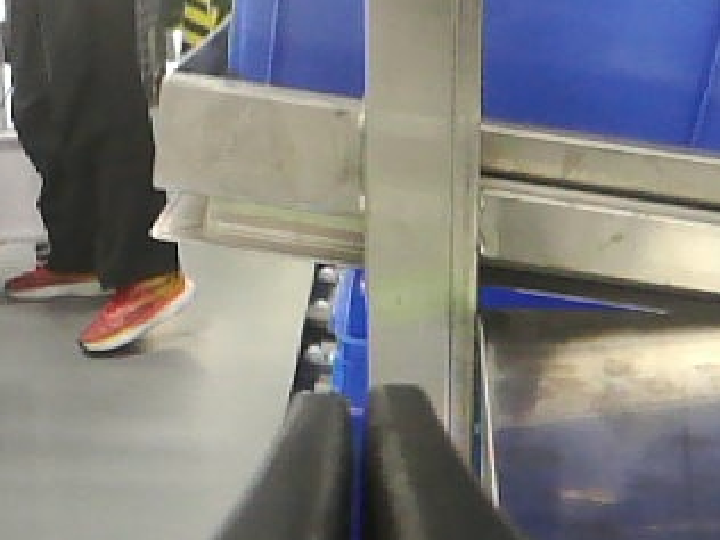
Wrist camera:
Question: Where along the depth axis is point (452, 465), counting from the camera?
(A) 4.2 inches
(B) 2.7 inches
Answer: A

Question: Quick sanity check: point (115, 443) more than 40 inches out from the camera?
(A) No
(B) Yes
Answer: B

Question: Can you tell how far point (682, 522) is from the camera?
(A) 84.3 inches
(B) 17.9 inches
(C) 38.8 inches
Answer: B

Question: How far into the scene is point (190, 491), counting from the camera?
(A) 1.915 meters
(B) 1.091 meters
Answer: A

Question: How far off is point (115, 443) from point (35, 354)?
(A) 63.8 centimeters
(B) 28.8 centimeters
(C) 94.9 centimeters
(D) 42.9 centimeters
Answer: D

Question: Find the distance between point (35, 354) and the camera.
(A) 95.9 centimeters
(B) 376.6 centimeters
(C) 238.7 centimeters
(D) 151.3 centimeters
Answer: C

